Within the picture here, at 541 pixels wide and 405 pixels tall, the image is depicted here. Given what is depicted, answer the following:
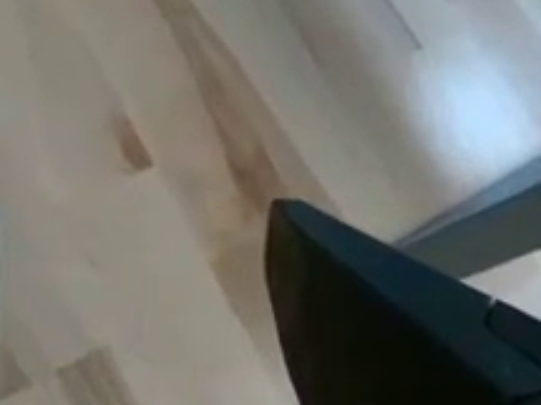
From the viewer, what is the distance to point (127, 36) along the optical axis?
0.284 meters

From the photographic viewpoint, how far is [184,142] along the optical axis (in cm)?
28.2

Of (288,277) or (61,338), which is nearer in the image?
(288,277)

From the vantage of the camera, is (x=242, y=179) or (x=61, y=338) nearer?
(x=61, y=338)

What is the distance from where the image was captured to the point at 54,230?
9.65 inches

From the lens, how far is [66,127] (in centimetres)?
25.9

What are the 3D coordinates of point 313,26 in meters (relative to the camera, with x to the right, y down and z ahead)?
(0.016, -0.070, 0.334)

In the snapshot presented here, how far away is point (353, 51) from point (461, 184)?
6.6 cm

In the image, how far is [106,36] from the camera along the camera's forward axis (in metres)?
0.280

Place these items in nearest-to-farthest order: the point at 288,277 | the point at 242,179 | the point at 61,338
the point at 288,277 → the point at 61,338 → the point at 242,179

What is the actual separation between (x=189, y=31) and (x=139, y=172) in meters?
0.063

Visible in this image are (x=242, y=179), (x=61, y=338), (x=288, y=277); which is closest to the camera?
(x=288, y=277)

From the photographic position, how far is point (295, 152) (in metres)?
0.306

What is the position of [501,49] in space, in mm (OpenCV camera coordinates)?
(99, -69, 388)

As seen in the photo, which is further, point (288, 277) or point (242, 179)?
point (242, 179)

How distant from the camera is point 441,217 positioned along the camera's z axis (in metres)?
0.332

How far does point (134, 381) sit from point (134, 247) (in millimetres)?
40

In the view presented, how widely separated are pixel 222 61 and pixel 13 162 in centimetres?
9.3

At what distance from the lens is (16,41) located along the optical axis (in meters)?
0.260

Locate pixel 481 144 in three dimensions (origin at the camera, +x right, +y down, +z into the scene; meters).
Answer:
(0.082, -0.025, 0.359)

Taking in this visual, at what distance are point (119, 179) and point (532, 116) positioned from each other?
19.8cm

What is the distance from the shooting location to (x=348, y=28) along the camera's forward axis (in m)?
0.343
